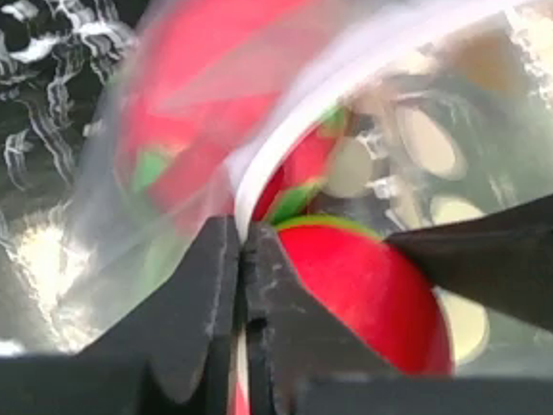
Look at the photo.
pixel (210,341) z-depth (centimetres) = 9
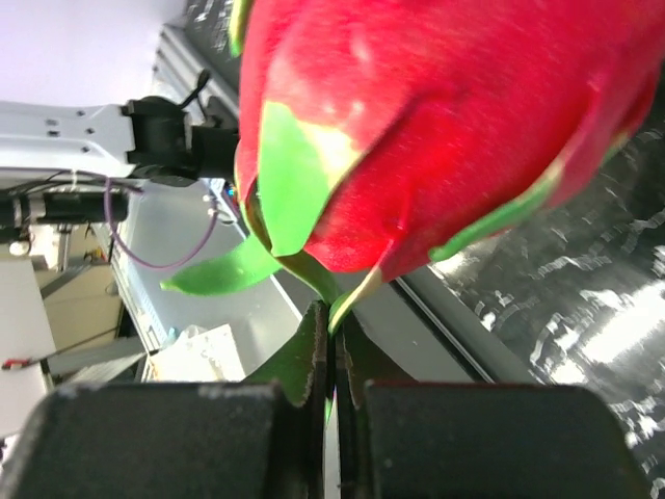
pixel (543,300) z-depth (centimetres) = 29
